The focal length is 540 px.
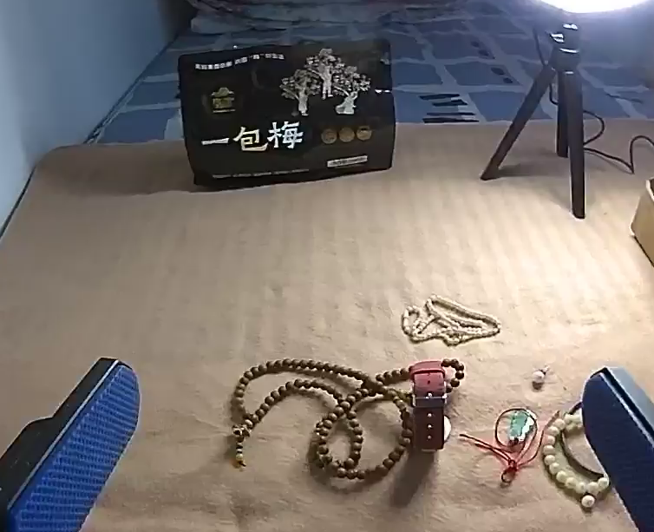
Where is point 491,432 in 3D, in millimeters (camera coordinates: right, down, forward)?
(111, 116, 343)

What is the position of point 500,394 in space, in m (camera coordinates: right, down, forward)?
(0.125, 0.095, 0.367)

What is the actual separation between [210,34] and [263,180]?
0.744m

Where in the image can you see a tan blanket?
(267, 274)

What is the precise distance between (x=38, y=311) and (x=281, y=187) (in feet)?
0.980

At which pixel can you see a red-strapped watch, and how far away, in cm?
[428,404], 31.0 cm

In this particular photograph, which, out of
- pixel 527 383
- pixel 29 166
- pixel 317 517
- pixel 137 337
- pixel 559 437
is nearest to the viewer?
pixel 317 517

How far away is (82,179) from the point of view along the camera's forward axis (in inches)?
24.57

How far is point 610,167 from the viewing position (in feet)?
1.982

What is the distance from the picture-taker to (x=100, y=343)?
421 millimetres

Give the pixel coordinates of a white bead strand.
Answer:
(445,319)

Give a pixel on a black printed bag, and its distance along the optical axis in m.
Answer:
(289, 114), 0.568 m

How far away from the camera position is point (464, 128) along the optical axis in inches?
27.03

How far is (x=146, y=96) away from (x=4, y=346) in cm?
62.1

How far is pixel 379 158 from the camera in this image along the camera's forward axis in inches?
23.92

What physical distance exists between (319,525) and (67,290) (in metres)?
0.326

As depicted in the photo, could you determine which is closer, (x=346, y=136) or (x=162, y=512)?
(x=162, y=512)

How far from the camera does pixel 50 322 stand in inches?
17.32

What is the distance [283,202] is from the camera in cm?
57.5

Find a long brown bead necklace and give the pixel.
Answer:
[328, 422]

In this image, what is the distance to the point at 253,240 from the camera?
0.525m

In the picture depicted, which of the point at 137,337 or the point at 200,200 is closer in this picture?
the point at 137,337
